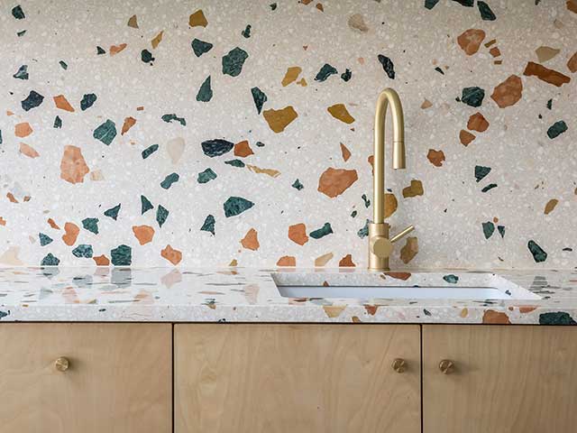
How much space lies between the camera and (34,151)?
1.81 m

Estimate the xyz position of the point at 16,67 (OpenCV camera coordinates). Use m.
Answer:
(-0.68, -0.38, 1.79)

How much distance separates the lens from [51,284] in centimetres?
151

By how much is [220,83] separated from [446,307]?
0.87m

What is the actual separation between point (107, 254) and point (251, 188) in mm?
406

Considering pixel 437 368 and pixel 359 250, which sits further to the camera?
pixel 359 250

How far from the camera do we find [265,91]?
1.80 m

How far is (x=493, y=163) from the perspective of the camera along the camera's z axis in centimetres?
181

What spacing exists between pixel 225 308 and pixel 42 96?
0.88m

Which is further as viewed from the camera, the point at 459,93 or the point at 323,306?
the point at 459,93

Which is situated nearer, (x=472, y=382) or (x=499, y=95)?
(x=472, y=382)

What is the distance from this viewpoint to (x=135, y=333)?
1.25 m

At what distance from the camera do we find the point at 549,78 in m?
1.79

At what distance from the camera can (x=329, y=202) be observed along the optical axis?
182 centimetres

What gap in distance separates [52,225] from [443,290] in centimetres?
100

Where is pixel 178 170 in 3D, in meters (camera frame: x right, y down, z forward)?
(-0.28, -0.12, 1.81)

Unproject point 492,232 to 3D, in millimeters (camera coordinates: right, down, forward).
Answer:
(522, 40, 1814)

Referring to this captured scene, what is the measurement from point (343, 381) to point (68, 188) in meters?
0.94

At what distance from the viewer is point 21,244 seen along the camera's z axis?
1.82 metres

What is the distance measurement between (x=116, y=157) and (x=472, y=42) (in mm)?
948

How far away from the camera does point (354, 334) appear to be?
124 cm
